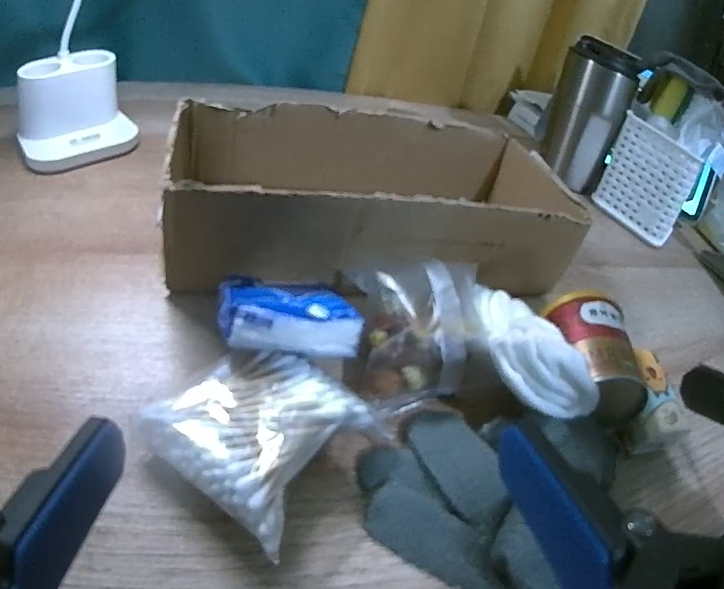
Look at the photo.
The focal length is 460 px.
Find the depth of pixel (458, 484). (Unit: millimetres) Digits only. Answer: 176
Find the depth of pixel (279, 1). (Unit: millimetres) Digits only. Answer: 441
Find the depth of pixel (668, 157). (Unit: millimetres) Digits only. Answer: 375
Find the depth of pixel (222, 83). (Unit: millimetres) Digits only. Answer: 501
Find the depth of pixel (138, 63). (Unit: millimetres) Digits only. Answer: 447
Find the depth of pixel (483, 457). (Unit: millimetres) Digits only. Answer: 182
i need the depth for pixel (259, 47)
(Unit: millimetres) Digits only. Answer: 479
